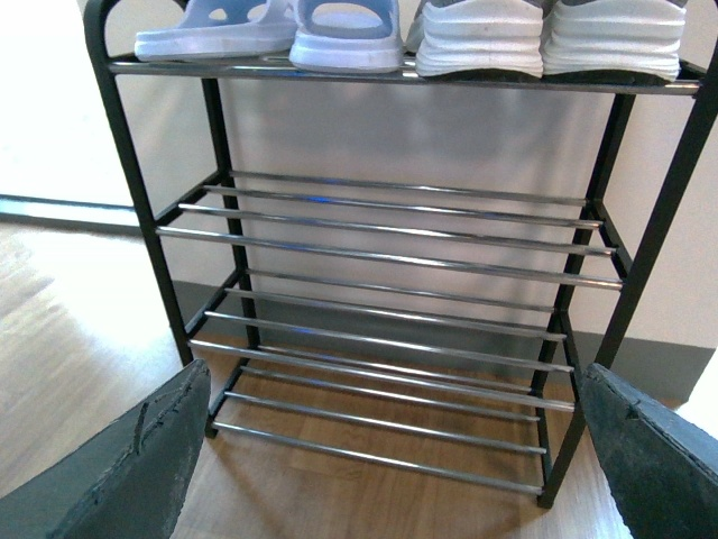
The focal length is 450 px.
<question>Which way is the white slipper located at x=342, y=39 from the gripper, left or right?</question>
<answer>left</answer>
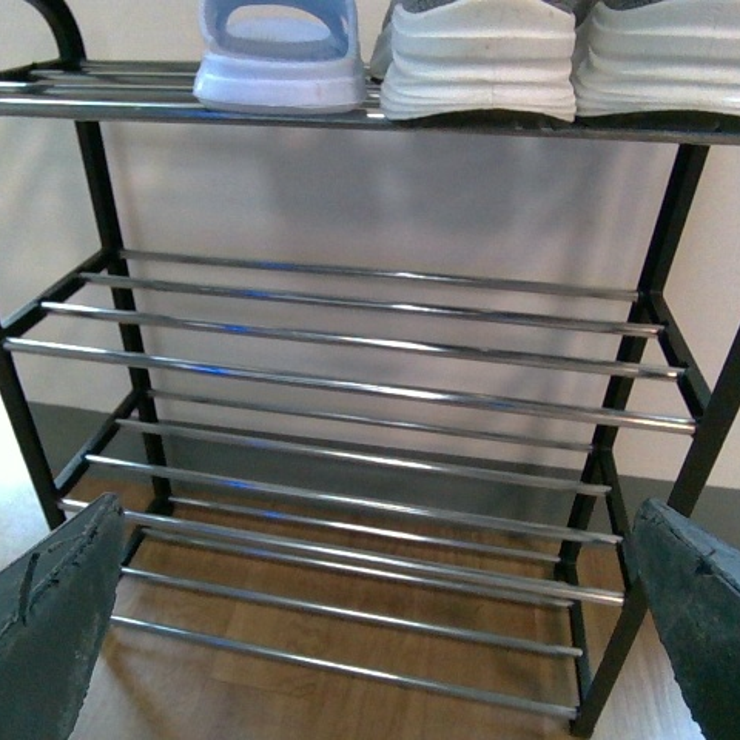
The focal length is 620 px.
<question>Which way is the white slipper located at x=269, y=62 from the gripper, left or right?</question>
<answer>left</answer>
